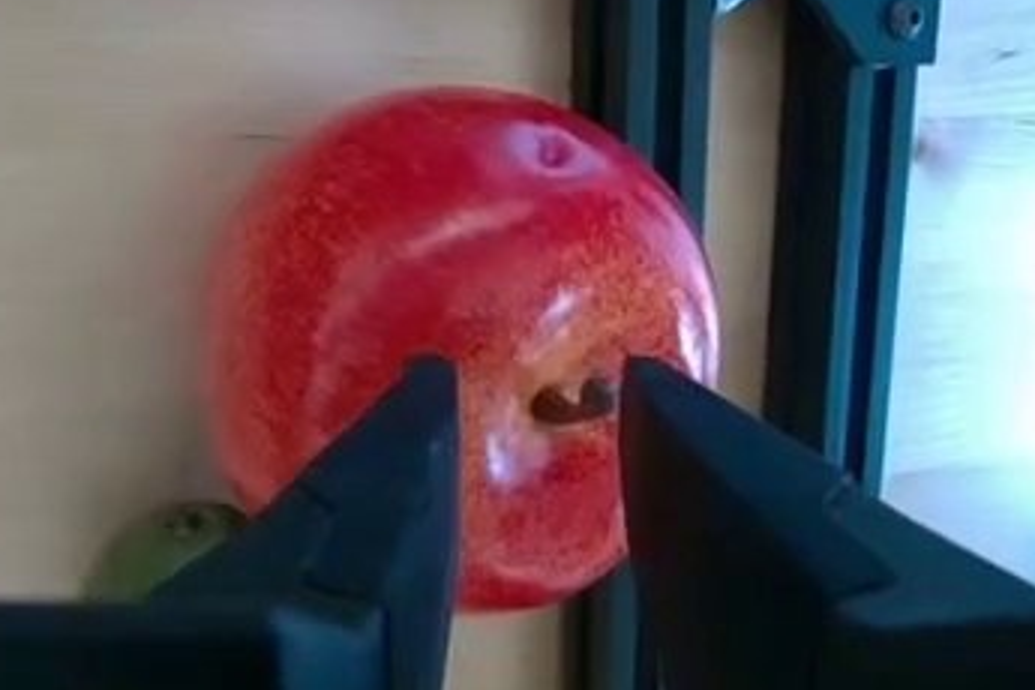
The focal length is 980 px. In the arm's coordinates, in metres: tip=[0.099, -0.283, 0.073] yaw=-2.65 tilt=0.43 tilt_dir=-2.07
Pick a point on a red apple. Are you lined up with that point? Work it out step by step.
Red apple: at (469, 325)
Spot straight below the gripper: (468, 379)
Offset right in the image: about 0.002 m
Offset up in the image: about 0.007 m
Image right, in the arm's axes = (cos(yaw), sin(yaw)) = (cos(-2.65), sin(-2.65)) = (-0.882, -0.472)
Image up, in the arm's axes = (-sin(yaw), cos(yaw)) = (0.472, -0.882)
Move = offset right * image right + offset up * image up = 0.002 * (-0.882, -0.472) + 0.007 * (0.472, -0.882) = (0.002, -0.007) m
New position = tip + move = (0.099, -0.283) + (0.002, -0.007) = (0.101, -0.290) m
Length of the move = sqrt(0.002^2 + (-0.007)^2) = 0.007 m
Lined up (within 0.02 m)? 0.007 < 0.02, so yes
